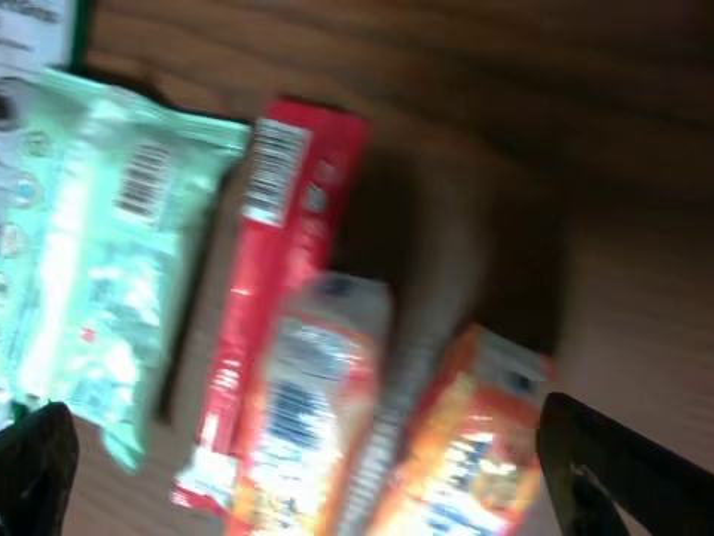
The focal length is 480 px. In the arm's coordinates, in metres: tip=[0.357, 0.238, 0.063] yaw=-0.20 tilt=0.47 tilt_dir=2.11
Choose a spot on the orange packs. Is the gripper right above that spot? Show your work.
Orange packs: pixel (310, 402)
Where the gripper would land: (325, 407)
Error right in the picture ≈ -0.003 m
Error up in the picture ≈ 0.000 m
Picture right, in the arm's axes = (cos(yaw), sin(yaw)) = (cos(-0.20), sin(-0.20)) = (0.980, -0.199)
Picture up, in the arm's axes = (-sin(yaw), cos(yaw)) = (0.199, 0.980)
Move = error right × picture right + error up × picture up = -0.003 × (0.980, -0.199) + 0.000 × (0.199, 0.980) = (-0.003, 0.001) m
Goal = tip + move = (0.357, 0.238) + (-0.003, 0.001) = (0.354, 0.239) m
Length of the move = √((-0.003)² + 0.001²) = 0.003 m
Lined up (within 0.02 m)? 0.003 < 0.02, so yes
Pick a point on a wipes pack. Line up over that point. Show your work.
Wipes pack: pixel (109, 255)
Where the gripper would land: (325, 407)
Error right in the picture ≈ -0.084 m
Error up in the picture ≈ 0.032 m
Picture right, in the arm's axes = (cos(yaw), sin(yaw)) = (cos(-0.20), sin(-0.20)) = (0.980, -0.199)
Picture up, in the arm's axes = (-sin(yaw), cos(yaw)) = (0.199, 0.980)
Move = error right × picture right + error up × picture up = -0.084 × (0.980, -0.199) + 0.032 × (0.199, 0.980) = (-0.076, 0.048) m
Goal = tip + move = (0.357, 0.238) + (-0.076, 0.048) = (0.281, 0.286) m
Length of the move = √((-0.076)² + 0.048²) = 0.090 m
Already lined up (within 0.02 m)? 0.090 ≥ 0.02, so no
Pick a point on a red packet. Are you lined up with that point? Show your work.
Red packet: pixel (271, 268)
Where the gripper would land: (325, 407)
Error right in the picture ≈ -0.030 m
Error up in the picture ≈ 0.029 m
Picture right, in the arm's axes = (cos(yaw), sin(yaw)) = (cos(-0.20), sin(-0.20)) = (0.980, -0.199)
Picture up, in the arm's axes = (-sin(yaw), cos(yaw)) = (0.199, 0.980)
Move = error right × picture right + error up × picture up = -0.030 × (0.980, -0.199) + 0.029 × (0.199, 0.980) = (-0.024, 0.034) m
Goal = tip + move = (0.357, 0.238) + (-0.024, 0.034) = (0.333, 0.272) m
Length of the move = √((-0.024)² + 0.034²) = 0.042 m
Lined up (within 0.02 m)? 0.042 ≥ 0.02, so no
